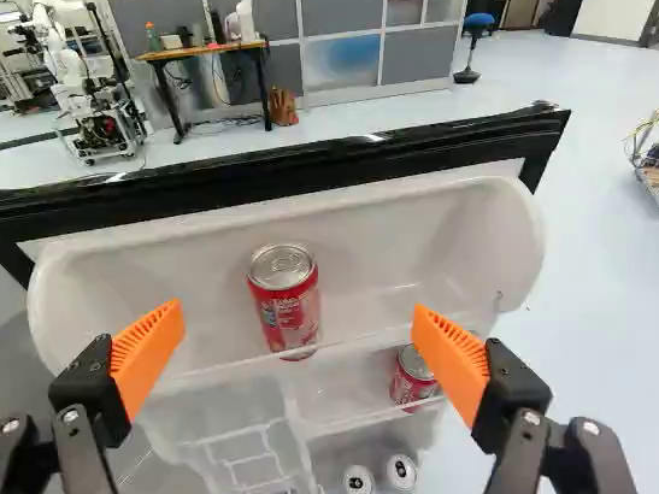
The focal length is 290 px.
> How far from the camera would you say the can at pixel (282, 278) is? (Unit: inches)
approx. 8.4 inches
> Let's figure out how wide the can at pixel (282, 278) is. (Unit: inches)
approx. 1.9 inches
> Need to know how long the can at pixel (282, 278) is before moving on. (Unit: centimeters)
approx. 9.4 centimeters
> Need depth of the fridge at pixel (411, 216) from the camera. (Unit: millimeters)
approx. 249 millimeters
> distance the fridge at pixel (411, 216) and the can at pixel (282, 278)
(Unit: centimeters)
approx. 12.5 centimeters
